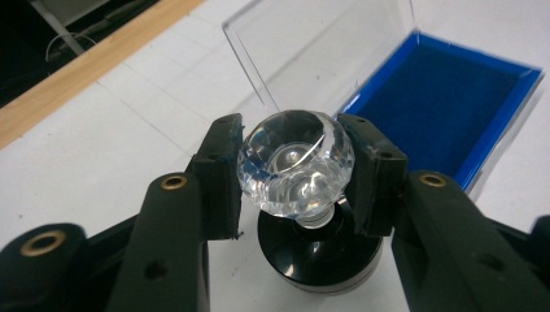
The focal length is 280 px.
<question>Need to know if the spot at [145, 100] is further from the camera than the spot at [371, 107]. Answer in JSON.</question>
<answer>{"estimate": true}</answer>
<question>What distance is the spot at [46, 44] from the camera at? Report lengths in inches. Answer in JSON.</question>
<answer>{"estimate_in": 49.7}</answer>
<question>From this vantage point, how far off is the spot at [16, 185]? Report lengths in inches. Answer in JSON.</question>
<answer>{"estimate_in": 8.6}</answer>
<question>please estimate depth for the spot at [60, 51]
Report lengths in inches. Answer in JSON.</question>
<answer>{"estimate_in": 52.2}</answer>
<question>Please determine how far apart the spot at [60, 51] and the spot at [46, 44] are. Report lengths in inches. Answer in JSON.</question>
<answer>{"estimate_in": 2.5}</answer>
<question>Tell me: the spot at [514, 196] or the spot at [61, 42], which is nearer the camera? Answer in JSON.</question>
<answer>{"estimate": "spot at [514, 196]"}</answer>
